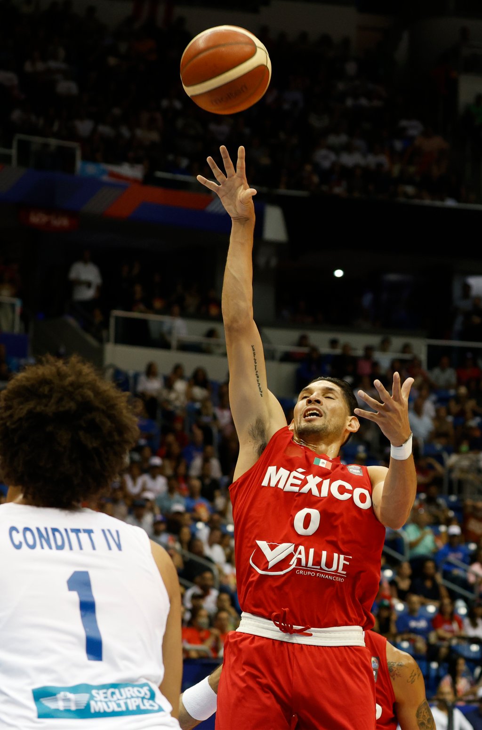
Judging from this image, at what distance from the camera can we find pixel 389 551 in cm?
1370

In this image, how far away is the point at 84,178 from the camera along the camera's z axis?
18953mm

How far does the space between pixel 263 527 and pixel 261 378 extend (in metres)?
0.75

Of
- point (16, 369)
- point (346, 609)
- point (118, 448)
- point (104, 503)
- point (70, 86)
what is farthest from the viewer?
point (70, 86)

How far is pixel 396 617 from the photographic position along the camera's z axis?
1184 centimetres

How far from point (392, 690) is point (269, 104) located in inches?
769

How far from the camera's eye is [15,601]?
254 cm

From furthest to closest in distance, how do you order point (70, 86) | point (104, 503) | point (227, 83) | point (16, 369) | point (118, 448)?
1. point (70, 86)
2. point (16, 369)
3. point (104, 503)
4. point (227, 83)
5. point (118, 448)

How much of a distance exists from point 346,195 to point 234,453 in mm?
8137

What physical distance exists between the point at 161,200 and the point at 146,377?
4.96 metres

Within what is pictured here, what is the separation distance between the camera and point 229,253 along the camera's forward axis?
496cm

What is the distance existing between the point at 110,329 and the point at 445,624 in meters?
8.72

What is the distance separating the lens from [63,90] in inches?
795

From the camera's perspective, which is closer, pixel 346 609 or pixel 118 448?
pixel 118 448

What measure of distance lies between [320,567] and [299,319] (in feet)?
60.7

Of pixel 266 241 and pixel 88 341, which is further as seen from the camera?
pixel 266 241

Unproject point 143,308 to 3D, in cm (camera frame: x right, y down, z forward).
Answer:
(-191, -112, 1950)

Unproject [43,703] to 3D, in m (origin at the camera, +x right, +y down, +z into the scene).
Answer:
(-0.49, 0.84, 2.45)

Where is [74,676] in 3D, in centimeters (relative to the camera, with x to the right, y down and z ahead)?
(-42, 78, 249)

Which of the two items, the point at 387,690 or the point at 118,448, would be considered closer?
the point at 118,448

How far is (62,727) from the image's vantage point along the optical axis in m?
2.43

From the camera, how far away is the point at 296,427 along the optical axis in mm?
4727

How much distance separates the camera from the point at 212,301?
68.2 feet
